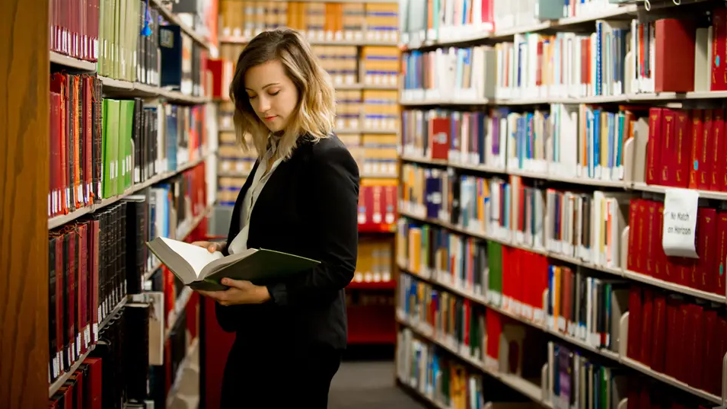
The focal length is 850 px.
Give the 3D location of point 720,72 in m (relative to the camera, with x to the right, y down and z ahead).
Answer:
(1.18, -0.44, 2.79)

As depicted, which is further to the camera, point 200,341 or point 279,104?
point 200,341

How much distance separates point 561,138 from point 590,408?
1.15 metres

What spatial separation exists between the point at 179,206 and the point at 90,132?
227 centimetres

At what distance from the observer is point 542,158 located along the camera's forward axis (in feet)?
12.8

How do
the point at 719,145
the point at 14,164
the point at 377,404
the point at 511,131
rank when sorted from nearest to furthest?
1. the point at 14,164
2. the point at 719,145
3. the point at 511,131
4. the point at 377,404

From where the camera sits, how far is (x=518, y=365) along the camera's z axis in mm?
4250

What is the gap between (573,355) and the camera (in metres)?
3.67

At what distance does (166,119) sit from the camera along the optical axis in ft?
13.5

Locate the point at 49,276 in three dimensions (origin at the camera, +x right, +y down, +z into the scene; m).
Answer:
(-0.74, 0.17, 2.01)

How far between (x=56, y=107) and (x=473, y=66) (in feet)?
9.07

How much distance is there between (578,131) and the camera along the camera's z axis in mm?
3604

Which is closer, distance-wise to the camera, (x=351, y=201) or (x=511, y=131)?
(x=351, y=201)

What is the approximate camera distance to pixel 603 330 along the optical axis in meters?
3.43

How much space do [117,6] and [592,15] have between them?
1854 mm

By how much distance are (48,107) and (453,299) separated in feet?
10.3

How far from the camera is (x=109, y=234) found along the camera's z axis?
264 cm

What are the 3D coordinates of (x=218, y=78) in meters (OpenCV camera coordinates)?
(-1.06, -0.92, 6.20)

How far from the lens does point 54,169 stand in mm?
2041

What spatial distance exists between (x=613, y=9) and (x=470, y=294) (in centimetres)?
177

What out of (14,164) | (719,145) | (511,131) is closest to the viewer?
(14,164)

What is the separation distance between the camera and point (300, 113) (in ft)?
7.07

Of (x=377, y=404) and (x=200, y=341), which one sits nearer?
(x=200, y=341)
